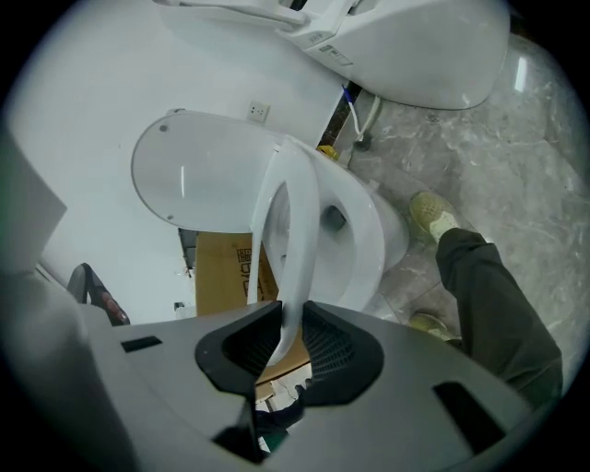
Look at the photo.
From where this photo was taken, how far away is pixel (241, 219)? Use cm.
Somewhere near 47.7 cm.

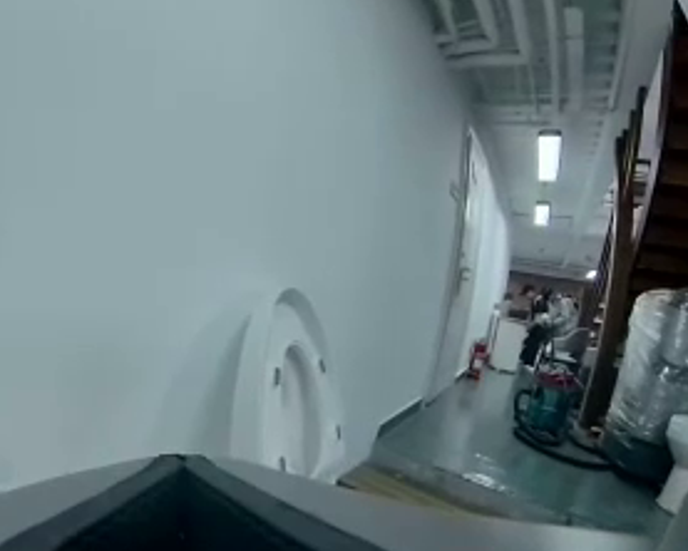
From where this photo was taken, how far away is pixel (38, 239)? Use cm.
Somewhere near 41.0 cm.

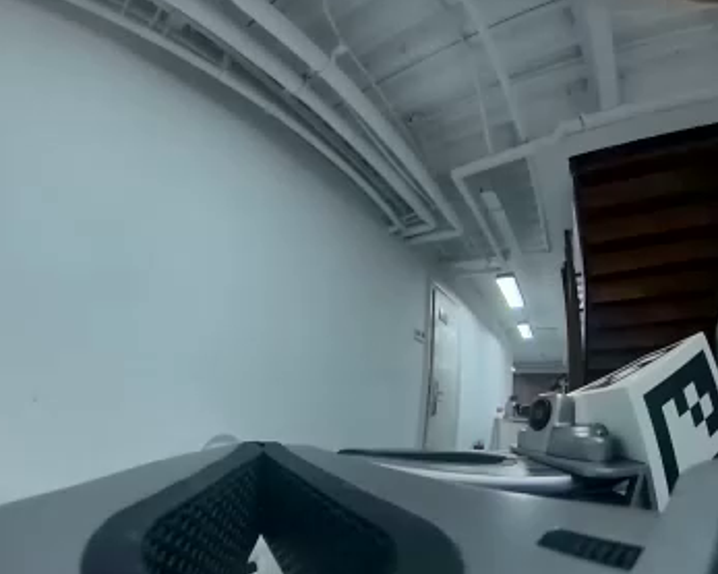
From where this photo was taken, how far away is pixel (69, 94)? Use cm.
Somewhere near 68.3 cm.

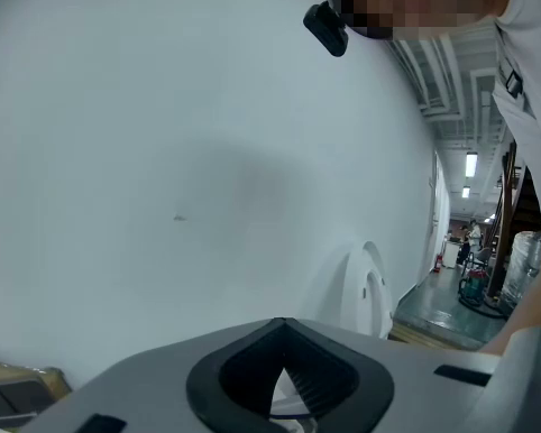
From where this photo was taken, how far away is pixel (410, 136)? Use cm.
Somewhere near 109.8 cm.

